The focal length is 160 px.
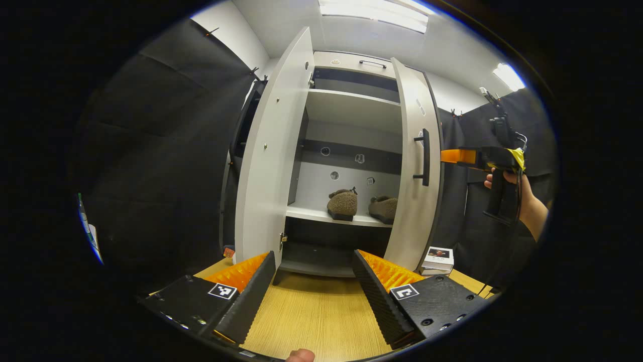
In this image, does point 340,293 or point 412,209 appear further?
point 340,293

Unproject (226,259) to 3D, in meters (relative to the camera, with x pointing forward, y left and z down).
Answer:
(0.514, 0.389, 0.360)

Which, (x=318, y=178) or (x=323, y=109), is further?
(x=318, y=178)

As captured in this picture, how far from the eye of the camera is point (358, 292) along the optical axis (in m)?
0.437

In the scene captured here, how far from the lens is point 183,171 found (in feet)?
1.899

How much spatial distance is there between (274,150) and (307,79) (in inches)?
13.66

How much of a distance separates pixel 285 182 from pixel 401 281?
369 millimetres

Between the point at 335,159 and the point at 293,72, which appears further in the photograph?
the point at 335,159

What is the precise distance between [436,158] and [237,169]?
1.072 metres

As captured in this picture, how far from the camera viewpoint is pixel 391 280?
3.41 inches

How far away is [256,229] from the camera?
237 mm

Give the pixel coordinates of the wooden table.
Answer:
(311, 322)

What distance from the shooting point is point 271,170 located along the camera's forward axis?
27.9cm

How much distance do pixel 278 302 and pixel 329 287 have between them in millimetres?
204

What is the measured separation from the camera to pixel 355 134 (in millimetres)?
713

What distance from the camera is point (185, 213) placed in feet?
1.964

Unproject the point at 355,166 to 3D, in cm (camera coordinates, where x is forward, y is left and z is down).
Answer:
(72.2, -16.6, -8.7)

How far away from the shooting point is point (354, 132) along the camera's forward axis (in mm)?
713
